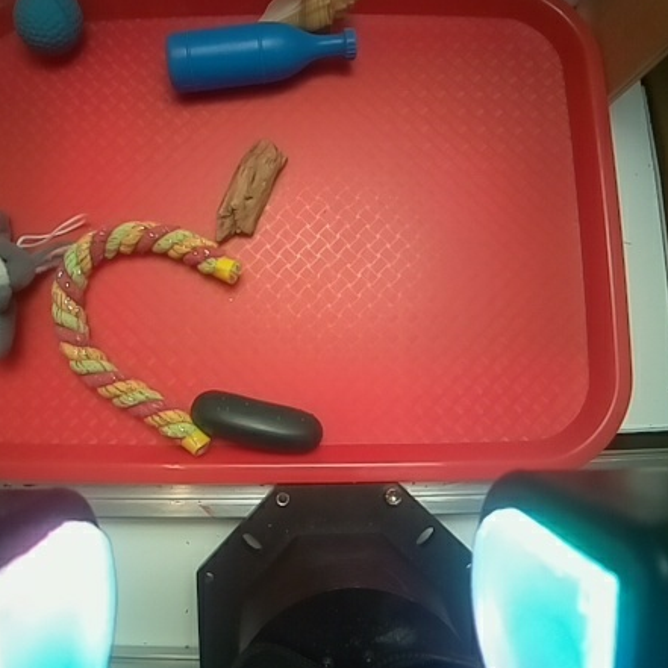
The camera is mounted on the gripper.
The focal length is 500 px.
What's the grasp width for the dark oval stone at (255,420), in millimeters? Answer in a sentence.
I'd say 25 mm.
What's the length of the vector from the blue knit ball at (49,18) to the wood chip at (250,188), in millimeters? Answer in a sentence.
The distance is about 158 mm.
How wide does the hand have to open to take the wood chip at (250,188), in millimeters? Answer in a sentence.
I'd say 24 mm.
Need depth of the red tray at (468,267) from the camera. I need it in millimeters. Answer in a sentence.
I'd estimate 294 mm.
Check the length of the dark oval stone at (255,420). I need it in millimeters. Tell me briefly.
Best guess, 71 mm.
